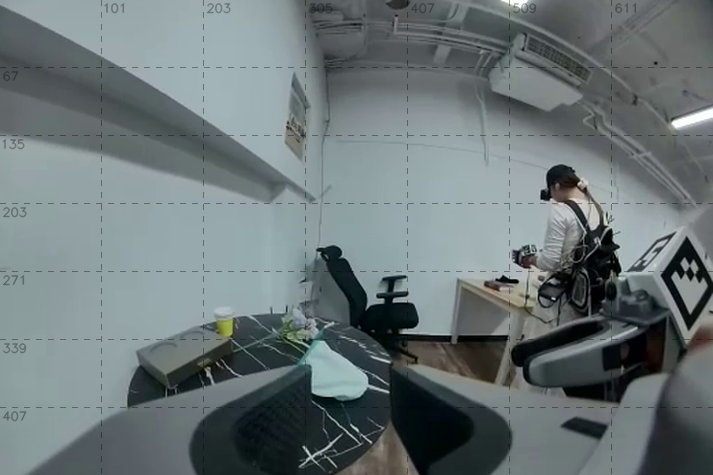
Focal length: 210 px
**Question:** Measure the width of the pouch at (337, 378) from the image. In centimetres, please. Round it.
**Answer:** 11cm.

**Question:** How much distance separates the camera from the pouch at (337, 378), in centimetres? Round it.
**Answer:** 46cm.

